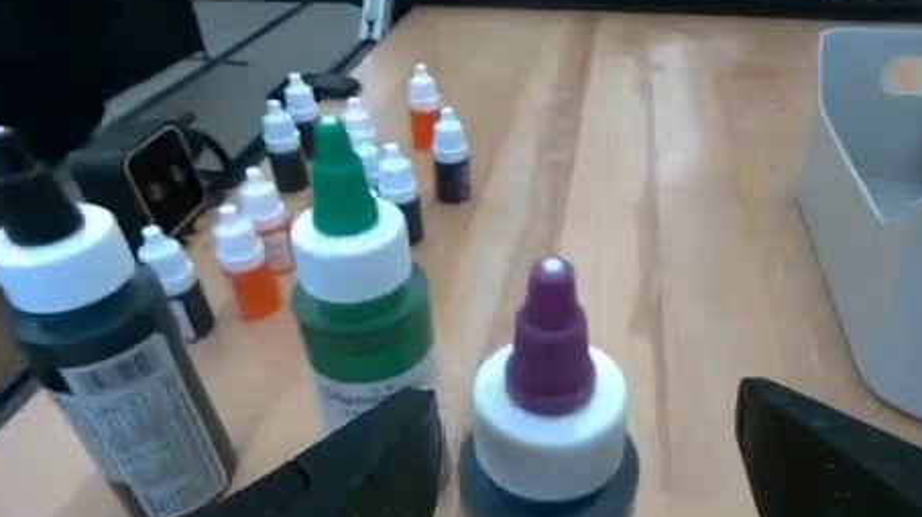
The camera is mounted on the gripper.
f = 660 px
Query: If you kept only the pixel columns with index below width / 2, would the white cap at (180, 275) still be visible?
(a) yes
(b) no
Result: a
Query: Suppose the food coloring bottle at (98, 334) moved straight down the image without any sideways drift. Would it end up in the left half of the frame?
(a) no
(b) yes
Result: b
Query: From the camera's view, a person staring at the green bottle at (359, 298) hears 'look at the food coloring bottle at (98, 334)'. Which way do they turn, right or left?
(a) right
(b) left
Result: b
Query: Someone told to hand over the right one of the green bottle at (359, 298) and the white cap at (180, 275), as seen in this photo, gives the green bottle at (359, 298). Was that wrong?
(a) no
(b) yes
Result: a
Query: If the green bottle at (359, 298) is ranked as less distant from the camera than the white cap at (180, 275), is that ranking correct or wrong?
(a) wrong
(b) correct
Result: b
